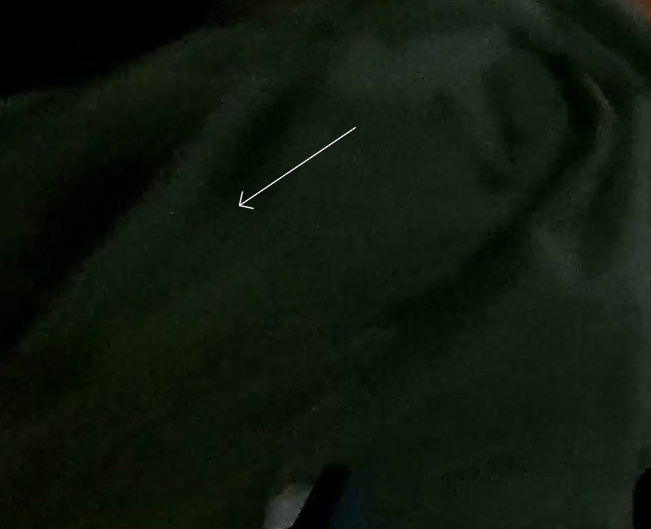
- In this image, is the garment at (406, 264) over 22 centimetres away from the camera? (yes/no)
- Yes.
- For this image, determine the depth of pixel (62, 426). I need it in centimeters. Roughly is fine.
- About 25 centimetres.
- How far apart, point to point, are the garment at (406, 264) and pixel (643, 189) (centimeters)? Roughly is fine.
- About 19 centimetres.
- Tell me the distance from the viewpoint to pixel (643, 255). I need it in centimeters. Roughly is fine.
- About 36 centimetres.
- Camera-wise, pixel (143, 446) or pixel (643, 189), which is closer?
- Pixel (143, 446).
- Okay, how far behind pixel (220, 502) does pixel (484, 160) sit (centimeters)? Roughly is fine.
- About 8 centimetres.
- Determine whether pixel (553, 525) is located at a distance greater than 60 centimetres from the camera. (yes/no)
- No.
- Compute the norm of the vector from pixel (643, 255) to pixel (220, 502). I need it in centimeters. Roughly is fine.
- About 30 centimetres.
